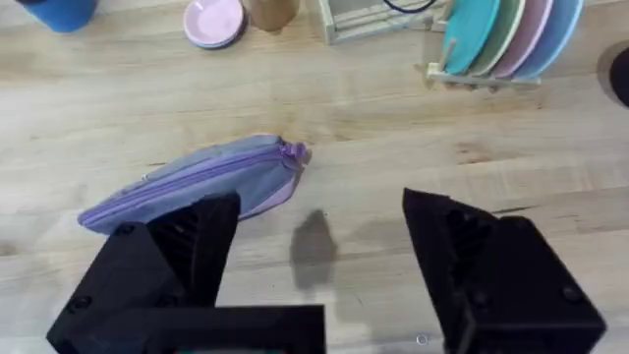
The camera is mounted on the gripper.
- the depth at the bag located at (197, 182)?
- ~33.8cm.
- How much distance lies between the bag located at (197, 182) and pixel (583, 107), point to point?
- ~43.9cm.
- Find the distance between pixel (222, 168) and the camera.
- ~33.9cm.
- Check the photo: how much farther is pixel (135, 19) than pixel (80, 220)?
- ~15.2cm.
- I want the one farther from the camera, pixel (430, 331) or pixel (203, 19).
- Pixel (203, 19).
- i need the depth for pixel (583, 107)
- ~41.9cm.
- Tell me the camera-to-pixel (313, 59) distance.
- ~45.9cm.
